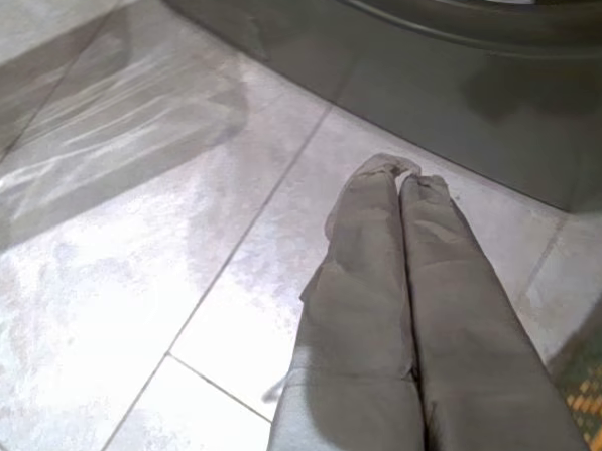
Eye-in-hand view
Depth reading at the surface at <142, 194>? 34.7 inches
is the surface at <58, 222> further away than 70 inches from cam no
Tell me how far into the scene the surface at <192, 255> sits, measured from the camera. 33.7 inches
Need depth of the surface at <256, 154> from the camera. 34.7 inches
The surface at <142, 194> is how far from the surface at <192, 255>? 4.2 inches
Find the depth of the surface at <19, 98>. 36.5 inches
Tell me the distance from the camera to the surface at <216, 414>. 31.8 inches
